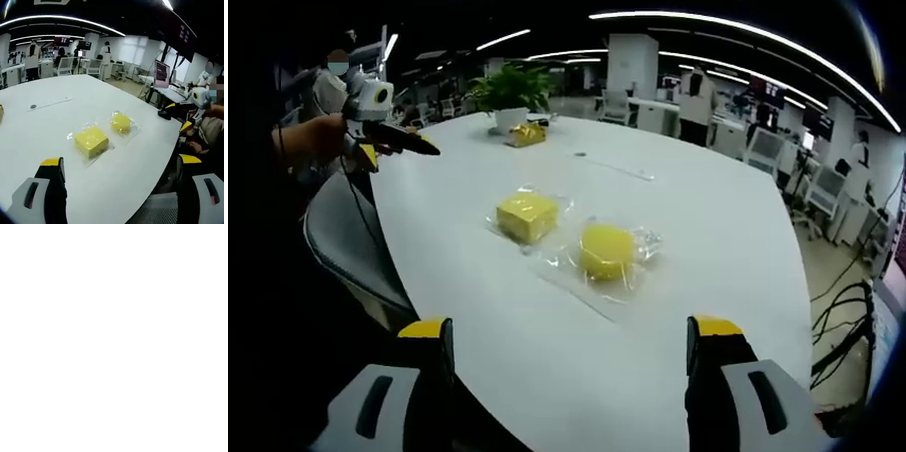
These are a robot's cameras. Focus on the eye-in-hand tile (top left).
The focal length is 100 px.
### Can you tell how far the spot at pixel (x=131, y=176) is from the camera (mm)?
237 mm

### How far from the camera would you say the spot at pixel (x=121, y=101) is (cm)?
66.1 cm

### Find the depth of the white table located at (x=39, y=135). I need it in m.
0.283 m

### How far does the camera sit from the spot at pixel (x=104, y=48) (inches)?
116.3 in

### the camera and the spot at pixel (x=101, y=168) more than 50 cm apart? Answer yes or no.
no

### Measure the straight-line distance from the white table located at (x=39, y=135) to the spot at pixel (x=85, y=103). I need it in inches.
12.2 in

